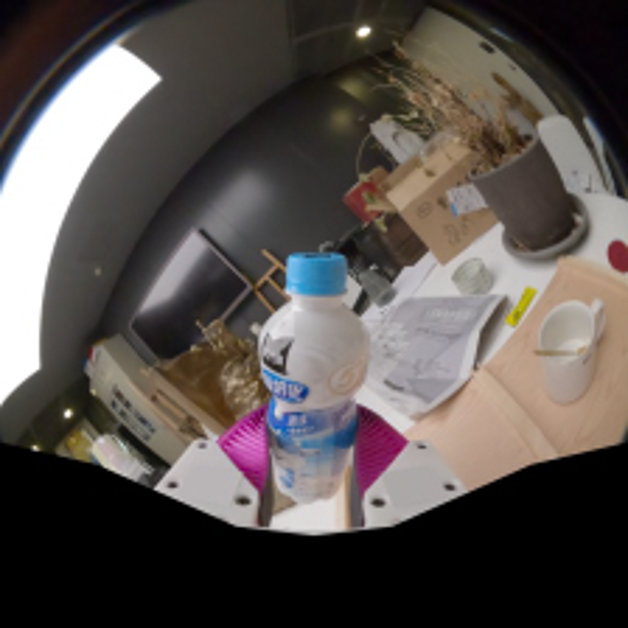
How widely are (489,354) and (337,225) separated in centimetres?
213.6

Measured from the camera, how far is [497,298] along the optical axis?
1.102 ft

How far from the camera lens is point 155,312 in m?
2.366

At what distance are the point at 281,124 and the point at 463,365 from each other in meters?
2.714

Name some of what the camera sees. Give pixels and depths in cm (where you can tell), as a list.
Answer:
- cardboard box (430, 189): 56.1 cm
- clear plastic water bottle (312, 374)
- tv screen (197, 292): 231.2 cm
- dark bin (528, 186)
- white cup (567, 343)
- pale table (492, 435): 21.0 cm

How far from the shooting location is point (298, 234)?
7.452 feet

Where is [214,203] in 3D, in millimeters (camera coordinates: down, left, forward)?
(-1126, 1039, 2189)

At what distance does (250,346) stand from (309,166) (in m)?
2.109

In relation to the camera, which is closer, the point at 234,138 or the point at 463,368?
the point at 463,368

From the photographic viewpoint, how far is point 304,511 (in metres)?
0.336

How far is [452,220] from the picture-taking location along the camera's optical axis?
58.4 centimetres

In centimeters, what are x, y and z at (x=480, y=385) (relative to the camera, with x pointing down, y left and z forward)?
(10.2, -23.2, 27.4)

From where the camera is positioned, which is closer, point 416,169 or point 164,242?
point 416,169

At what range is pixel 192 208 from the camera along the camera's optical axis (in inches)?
86.33

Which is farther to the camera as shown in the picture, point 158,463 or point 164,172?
point 158,463

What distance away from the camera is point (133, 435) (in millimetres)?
2503

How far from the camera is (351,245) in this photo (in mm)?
2055

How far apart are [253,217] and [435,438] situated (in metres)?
2.378
